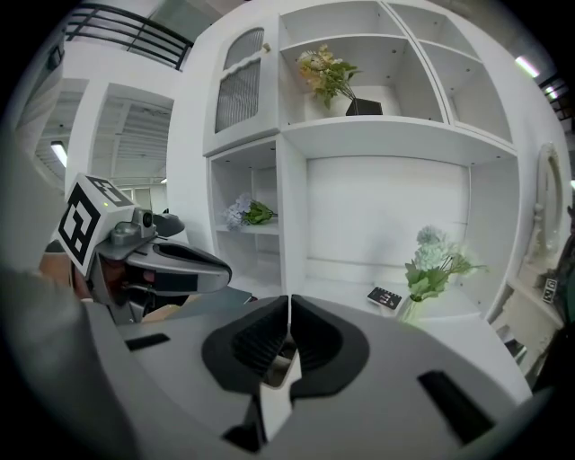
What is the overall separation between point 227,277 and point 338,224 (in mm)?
473

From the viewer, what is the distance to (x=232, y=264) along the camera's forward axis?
53.5 centimetres

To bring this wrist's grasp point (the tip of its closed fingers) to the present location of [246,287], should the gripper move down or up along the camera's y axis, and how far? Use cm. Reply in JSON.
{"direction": "down", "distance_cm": 17.6}

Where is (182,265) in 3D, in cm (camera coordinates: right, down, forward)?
(-10.3, 3.4, 10.8)

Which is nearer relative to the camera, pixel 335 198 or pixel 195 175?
pixel 335 198

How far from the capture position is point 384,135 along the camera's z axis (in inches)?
10.29

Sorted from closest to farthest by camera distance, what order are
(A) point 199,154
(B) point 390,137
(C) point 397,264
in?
(B) point 390,137
(C) point 397,264
(A) point 199,154

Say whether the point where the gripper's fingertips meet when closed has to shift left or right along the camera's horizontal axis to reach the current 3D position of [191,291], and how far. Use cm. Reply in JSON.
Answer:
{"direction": "left", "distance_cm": 8.9}

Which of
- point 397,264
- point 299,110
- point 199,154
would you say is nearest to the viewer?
point 299,110

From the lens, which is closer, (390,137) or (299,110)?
(390,137)

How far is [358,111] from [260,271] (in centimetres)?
71.2

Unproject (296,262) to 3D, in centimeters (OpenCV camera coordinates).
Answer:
(2.0, 11.1, 44.9)

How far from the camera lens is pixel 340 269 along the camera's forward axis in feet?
1.774

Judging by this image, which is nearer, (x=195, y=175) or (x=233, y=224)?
(x=233, y=224)

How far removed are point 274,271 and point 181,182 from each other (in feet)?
3.513

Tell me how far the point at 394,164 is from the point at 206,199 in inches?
40.26

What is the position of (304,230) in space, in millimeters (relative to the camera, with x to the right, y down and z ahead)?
(54, 2, 518)

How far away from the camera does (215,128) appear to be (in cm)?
35.4

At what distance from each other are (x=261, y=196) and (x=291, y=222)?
0.292 meters

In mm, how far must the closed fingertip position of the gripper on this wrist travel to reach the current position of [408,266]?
299

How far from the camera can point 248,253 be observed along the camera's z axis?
631 mm

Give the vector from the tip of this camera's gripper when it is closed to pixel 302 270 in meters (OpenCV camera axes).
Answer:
(0.055, 0.110, 0.419)

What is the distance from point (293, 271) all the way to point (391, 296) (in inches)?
13.71

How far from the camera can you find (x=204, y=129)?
370 millimetres

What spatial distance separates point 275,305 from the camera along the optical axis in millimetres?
89

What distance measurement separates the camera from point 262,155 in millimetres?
418

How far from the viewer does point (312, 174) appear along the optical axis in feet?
1.716
